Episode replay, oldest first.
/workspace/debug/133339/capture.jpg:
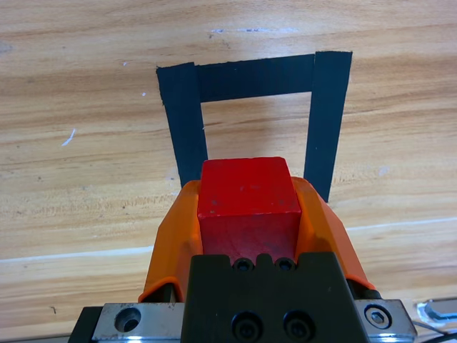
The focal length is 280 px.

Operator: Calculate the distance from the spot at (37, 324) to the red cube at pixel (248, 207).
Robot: 277mm
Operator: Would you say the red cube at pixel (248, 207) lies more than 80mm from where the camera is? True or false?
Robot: true
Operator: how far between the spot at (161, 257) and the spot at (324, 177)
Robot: 132mm
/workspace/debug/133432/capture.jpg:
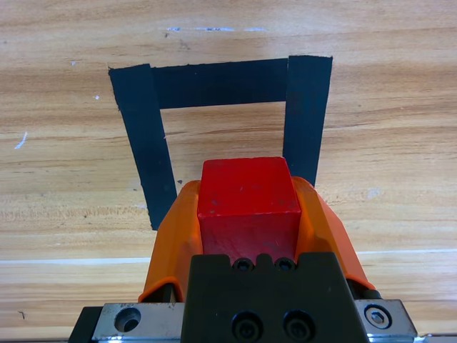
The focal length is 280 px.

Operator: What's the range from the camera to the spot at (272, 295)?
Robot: 68mm
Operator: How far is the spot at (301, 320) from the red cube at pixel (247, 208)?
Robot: 54mm
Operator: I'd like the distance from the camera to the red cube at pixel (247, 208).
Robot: 114mm
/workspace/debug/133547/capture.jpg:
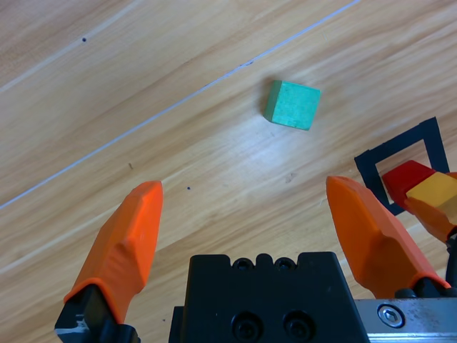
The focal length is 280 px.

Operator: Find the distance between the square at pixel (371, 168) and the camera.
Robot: 339mm
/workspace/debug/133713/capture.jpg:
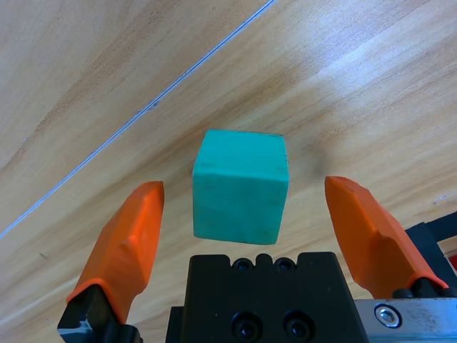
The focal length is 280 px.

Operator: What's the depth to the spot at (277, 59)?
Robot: 126mm
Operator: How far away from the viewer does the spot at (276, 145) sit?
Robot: 136mm
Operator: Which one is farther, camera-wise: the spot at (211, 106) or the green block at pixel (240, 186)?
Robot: the spot at (211, 106)
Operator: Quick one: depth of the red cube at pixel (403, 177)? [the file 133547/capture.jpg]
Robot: 322mm
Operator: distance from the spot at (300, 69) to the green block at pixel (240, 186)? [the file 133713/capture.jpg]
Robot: 60mm
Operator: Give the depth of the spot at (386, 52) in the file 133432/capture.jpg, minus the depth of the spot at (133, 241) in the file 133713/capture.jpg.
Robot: 27mm
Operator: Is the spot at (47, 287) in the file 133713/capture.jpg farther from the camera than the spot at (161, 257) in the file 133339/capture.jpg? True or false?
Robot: true
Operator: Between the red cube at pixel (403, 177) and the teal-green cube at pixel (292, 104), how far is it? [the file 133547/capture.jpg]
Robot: 167mm
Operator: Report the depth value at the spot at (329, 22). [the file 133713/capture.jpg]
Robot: 116mm
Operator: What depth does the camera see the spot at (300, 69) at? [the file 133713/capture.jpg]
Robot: 127mm
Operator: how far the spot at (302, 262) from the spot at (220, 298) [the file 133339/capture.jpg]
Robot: 25mm
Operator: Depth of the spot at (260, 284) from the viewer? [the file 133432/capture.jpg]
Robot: 70mm
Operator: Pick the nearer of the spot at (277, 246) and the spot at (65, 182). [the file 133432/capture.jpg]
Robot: the spot at (277, 246)
